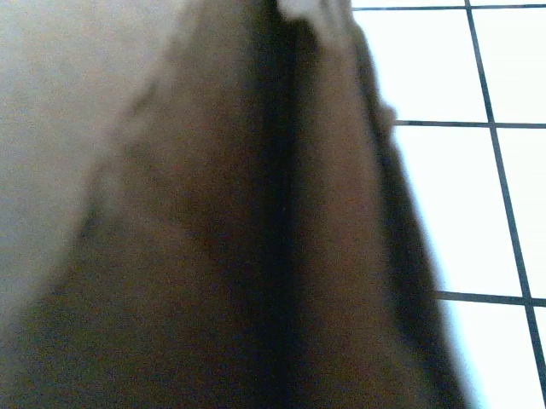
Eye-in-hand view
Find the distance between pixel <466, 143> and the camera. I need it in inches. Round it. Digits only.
8
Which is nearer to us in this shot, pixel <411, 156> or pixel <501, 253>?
pixel <501, 253>
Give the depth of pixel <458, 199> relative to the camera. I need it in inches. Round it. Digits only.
7
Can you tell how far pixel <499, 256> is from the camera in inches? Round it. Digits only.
6
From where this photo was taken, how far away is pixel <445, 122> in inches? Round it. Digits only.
8
